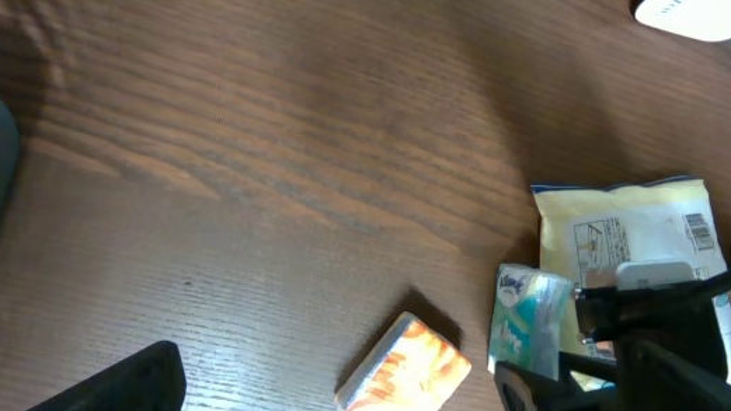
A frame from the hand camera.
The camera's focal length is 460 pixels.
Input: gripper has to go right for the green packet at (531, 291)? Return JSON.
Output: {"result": true}
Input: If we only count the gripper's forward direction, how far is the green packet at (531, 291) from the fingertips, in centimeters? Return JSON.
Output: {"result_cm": 15.4}
